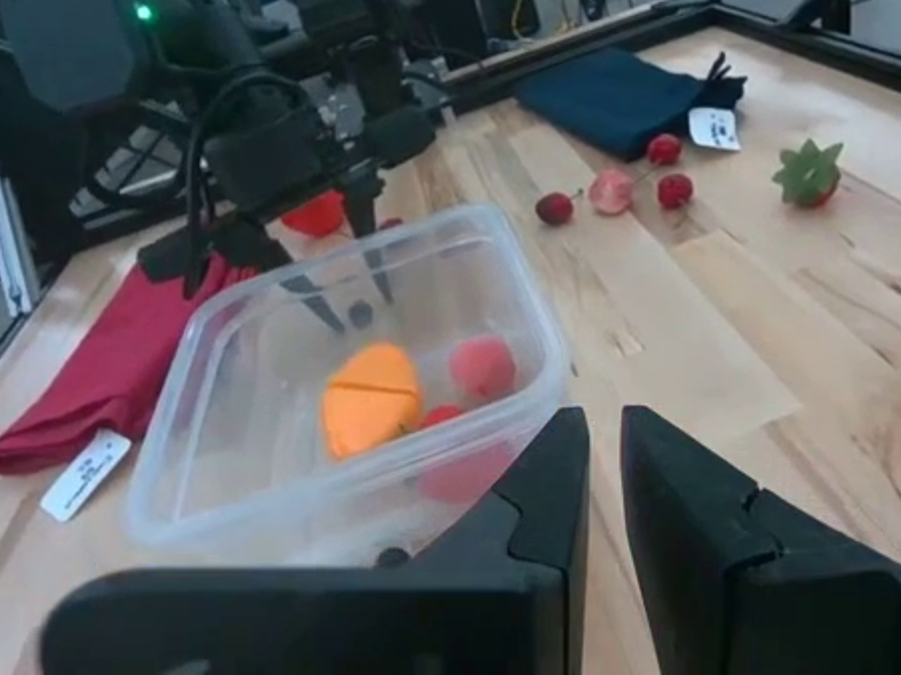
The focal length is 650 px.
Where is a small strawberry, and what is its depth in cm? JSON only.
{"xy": [808, 176], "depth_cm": 37.5}
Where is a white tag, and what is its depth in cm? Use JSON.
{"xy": [106, 452], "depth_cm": 36.3}
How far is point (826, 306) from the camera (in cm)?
32.1
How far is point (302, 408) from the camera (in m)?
0.36
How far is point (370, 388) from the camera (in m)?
0.30
